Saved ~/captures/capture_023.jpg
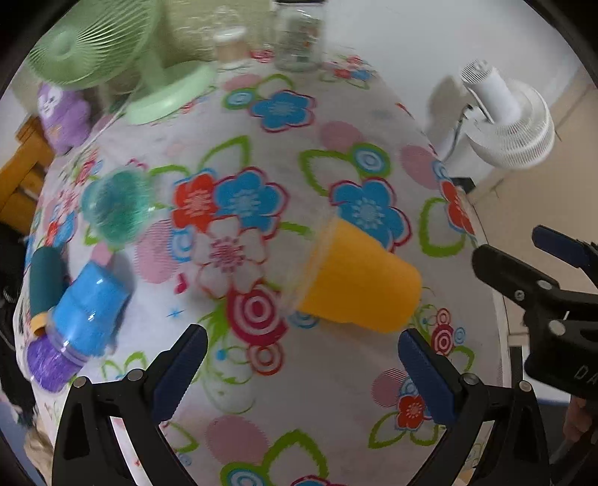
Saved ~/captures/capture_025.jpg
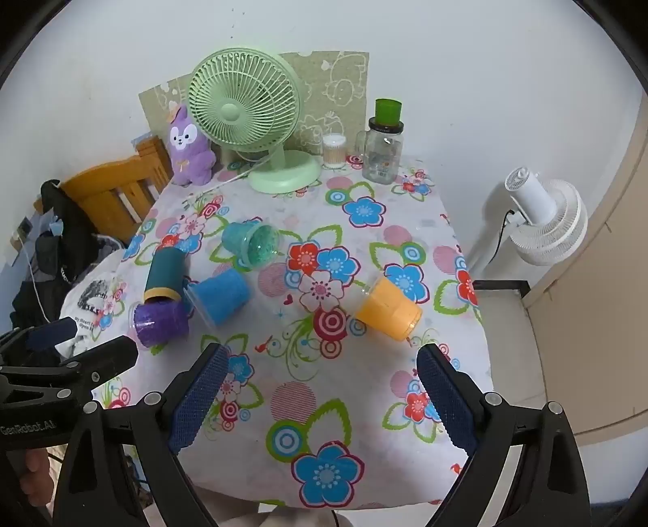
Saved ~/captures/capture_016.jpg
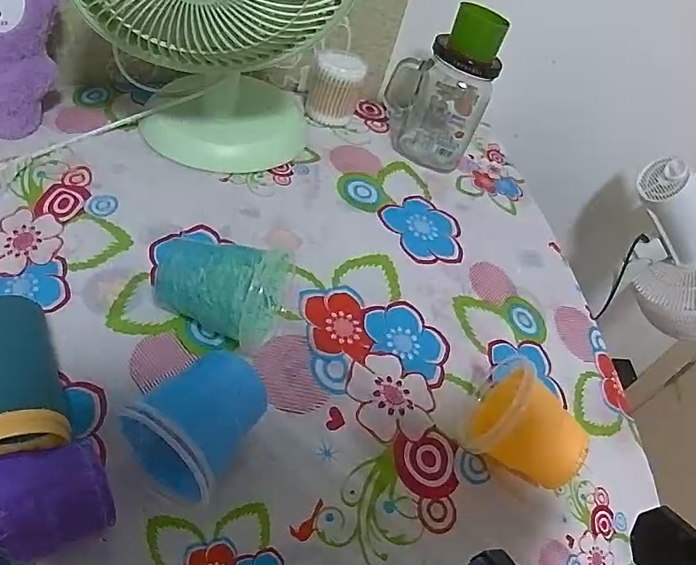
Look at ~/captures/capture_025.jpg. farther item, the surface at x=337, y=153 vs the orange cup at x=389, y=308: surface at x=337, y=153
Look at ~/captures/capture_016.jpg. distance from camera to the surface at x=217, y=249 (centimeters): 36.1
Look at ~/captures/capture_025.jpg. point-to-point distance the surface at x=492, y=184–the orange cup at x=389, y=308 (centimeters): 67.6
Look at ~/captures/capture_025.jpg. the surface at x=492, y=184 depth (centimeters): 63.2
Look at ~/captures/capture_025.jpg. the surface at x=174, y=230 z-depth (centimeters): 47.5
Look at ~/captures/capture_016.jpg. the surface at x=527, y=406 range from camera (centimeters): 34.4
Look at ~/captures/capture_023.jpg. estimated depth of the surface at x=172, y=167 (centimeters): 21.8
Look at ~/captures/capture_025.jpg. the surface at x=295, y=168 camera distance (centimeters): 53.3
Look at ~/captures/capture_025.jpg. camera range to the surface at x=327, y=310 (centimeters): 35.8
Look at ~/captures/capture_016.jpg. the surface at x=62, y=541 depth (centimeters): 23.1
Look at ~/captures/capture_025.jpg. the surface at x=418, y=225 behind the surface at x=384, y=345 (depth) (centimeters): 12.5
